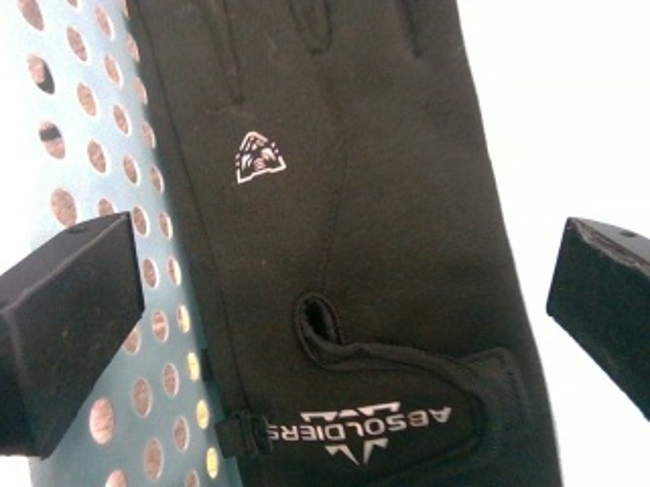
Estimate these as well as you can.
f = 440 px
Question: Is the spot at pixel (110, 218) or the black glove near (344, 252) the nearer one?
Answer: the spot at pixel (110, 218)

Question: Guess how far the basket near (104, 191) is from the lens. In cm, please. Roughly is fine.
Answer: approx. 11 centimetres

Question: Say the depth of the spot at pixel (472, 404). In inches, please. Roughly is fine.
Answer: approx. 5 inches

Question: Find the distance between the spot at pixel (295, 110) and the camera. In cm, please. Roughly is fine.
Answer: approx. 12 centimetres

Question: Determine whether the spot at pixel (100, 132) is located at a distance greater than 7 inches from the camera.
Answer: no

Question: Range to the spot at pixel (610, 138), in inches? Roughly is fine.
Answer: approx. 6 inches

